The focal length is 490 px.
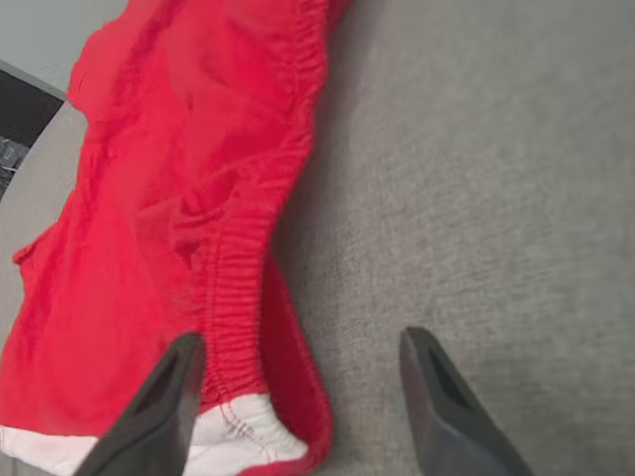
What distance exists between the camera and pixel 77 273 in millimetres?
283

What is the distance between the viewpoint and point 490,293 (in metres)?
0.12

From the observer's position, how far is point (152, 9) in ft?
0.84

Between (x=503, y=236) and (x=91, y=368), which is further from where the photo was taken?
(x=91, y=368)

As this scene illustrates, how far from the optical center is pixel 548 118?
0.13 m

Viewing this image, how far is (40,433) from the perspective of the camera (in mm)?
260

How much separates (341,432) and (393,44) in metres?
0.13

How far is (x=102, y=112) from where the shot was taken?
0.28 meters

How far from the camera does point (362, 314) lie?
5.82 inches

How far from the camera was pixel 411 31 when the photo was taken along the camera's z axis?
0.17 metres

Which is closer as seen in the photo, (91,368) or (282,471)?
(282,471)

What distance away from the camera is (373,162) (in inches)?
6.35

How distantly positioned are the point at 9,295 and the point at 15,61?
54.1 centimetres

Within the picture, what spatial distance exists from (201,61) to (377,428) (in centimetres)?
15.4

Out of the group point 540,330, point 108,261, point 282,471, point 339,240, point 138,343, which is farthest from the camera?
point 108,261

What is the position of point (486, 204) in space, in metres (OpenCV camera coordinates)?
(0.044, -0.009, 0.132)

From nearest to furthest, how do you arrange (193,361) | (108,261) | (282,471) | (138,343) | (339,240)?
(193,361) → (282,471) → (339,240) → (138,343) → (108,261)

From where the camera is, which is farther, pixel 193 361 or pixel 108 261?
pixel 108 261

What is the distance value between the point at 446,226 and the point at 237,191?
65mm

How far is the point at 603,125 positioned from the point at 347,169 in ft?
0.25

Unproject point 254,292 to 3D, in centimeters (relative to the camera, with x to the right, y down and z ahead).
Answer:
(-1.8, 1.6, 14.0)

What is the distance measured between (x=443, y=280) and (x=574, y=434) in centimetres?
4.7

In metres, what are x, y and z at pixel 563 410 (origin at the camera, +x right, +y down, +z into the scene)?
(0.054, 0.038, 0.108)
